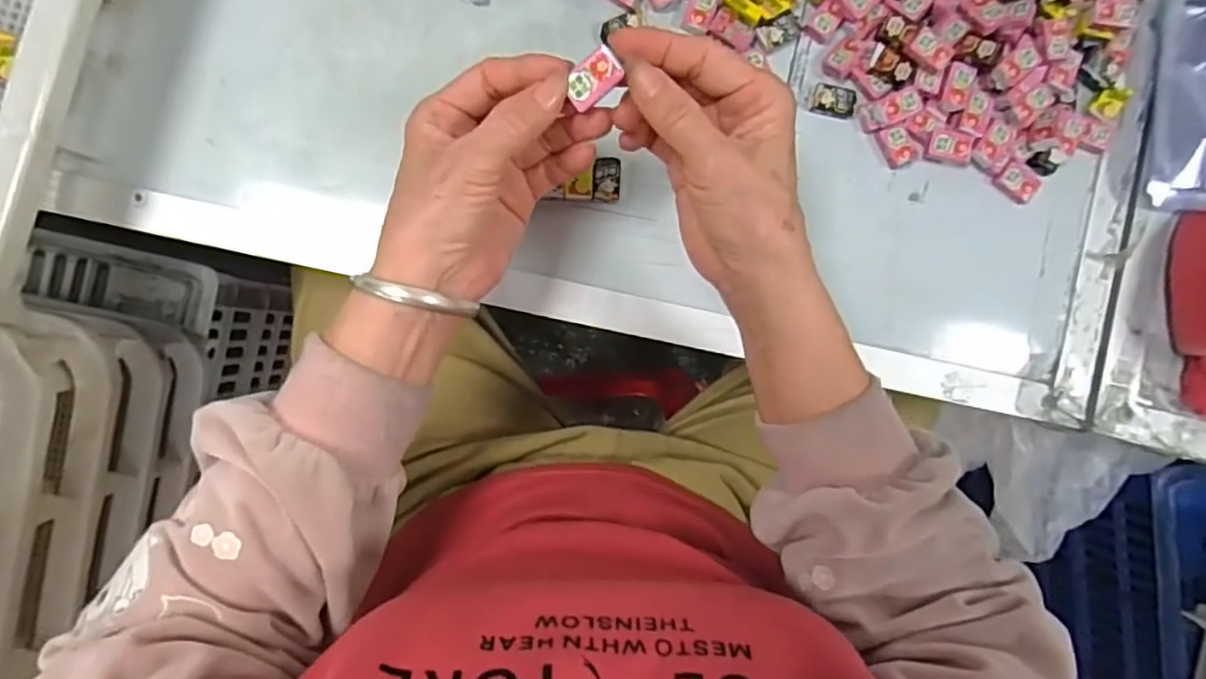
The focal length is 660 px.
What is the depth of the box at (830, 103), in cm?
41.6
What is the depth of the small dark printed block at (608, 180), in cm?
40.5
